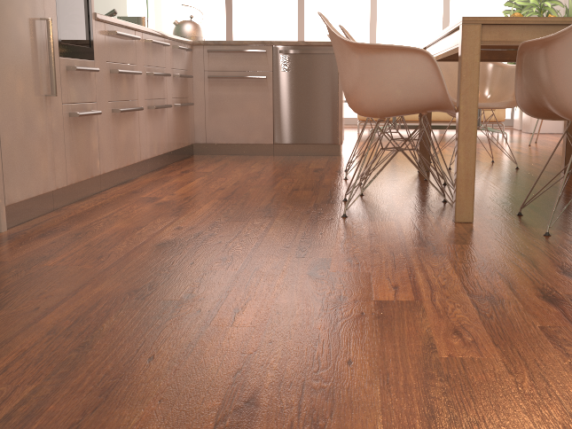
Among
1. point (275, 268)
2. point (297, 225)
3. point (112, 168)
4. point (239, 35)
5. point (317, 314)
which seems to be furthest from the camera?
point (239, 35)

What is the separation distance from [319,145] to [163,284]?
427 cm

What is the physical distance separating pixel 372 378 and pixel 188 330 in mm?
497

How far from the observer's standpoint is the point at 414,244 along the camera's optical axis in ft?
8.94

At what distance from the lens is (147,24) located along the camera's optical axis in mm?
6632

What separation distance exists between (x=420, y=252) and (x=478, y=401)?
1274 millimetres

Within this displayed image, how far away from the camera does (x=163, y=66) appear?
17.7 ft

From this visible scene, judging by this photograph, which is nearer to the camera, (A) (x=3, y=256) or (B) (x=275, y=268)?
(B) (x=275, y=268)

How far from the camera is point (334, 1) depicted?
11.1 m

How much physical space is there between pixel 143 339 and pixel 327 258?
92 cm

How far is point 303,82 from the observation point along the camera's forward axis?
6244 mm

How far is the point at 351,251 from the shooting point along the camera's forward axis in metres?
2.61

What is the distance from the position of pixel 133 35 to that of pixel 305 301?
296 cm

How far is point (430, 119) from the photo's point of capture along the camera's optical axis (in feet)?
16.6

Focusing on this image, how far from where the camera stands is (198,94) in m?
6.34

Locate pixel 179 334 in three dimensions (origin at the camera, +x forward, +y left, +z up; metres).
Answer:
(1.74, 0.23, -0.27)

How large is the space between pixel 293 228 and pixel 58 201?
3.83ft

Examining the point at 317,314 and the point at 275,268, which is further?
the point at 275,268

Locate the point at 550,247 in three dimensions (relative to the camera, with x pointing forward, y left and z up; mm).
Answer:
(2650, -912, -114)

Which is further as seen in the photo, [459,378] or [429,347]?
[429,347]

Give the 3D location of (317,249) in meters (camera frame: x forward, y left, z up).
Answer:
(2.64, -0.11, -0.12)

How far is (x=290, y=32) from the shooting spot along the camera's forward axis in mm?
11224

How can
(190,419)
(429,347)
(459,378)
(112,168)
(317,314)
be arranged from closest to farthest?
(190,419)
(459,378)
(429,347)
(317,314)
(112,168)
